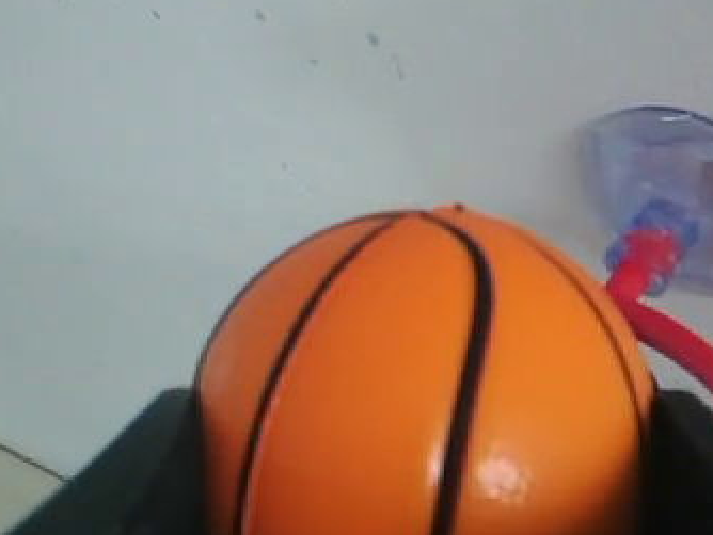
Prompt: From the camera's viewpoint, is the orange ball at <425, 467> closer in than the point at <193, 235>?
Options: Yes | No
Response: Yes

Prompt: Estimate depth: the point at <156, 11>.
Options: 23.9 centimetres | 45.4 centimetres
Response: 23.9 centimetres

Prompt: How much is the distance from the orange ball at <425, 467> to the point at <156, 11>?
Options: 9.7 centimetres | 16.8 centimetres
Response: 16.8 centimetres

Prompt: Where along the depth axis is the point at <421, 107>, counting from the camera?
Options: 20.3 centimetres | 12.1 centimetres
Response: 20.3 centimetres

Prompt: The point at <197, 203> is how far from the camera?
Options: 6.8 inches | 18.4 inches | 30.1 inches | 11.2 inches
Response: 11.2 inches

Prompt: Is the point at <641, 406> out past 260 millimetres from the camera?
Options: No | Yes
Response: No

